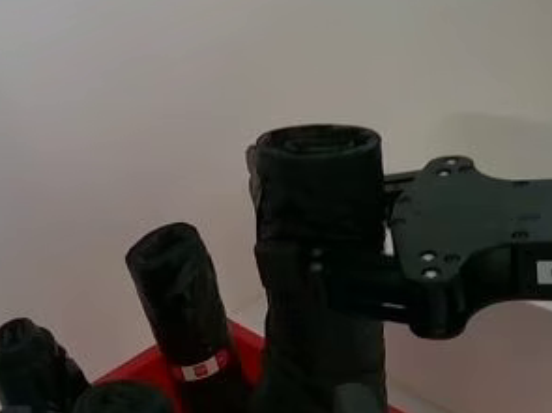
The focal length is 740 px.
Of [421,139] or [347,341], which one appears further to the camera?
[421,139]

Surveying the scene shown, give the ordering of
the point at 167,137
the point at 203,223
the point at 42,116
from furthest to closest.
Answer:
the point at 203,223
the point at 167,137
the point at 42,116

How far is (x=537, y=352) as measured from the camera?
38.6 centimetres

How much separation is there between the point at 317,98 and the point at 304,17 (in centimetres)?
7.0

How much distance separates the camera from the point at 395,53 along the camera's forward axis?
2.291 ft

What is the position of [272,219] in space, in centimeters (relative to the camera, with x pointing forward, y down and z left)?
(29.0, 0.5, 0.2)

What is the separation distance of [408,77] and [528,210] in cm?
45.9

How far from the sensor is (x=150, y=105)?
551 millimetres

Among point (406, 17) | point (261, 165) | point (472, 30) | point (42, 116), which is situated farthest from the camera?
point (472, 30)

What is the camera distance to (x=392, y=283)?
261mm

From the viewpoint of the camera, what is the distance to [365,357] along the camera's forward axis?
0.314 m

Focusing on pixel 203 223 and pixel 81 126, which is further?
pixel 203 223

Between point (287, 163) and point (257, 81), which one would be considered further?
point (257, 81)

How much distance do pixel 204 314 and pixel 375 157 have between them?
16.4 centimetres

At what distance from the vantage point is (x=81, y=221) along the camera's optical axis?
53.5 cm

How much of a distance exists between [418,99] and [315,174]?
1.566ft

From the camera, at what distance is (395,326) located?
18.74 inches

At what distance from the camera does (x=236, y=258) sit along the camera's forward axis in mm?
633

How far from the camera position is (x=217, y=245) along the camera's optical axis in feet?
2.025

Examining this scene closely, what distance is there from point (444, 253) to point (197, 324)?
182 millimetres

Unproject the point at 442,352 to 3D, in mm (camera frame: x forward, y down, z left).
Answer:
(451, 84, -94)

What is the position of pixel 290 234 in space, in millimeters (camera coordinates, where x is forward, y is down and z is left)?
(287, 11, -5)

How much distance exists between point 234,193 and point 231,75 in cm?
9.8
